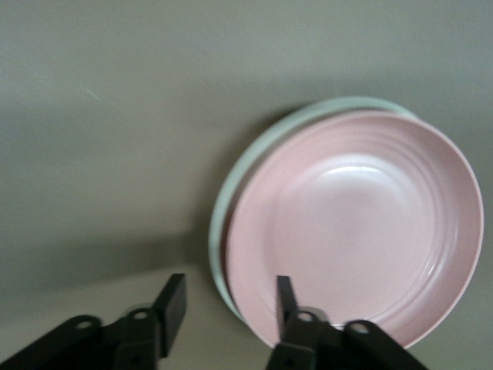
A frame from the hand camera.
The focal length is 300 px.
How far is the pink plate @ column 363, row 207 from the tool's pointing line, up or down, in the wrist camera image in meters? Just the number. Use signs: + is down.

-0.042

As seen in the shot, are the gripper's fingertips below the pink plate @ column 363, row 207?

yes

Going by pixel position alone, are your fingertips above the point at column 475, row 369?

yes

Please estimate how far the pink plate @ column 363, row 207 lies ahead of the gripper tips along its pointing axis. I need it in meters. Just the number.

0.063

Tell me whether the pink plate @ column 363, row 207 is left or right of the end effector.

right

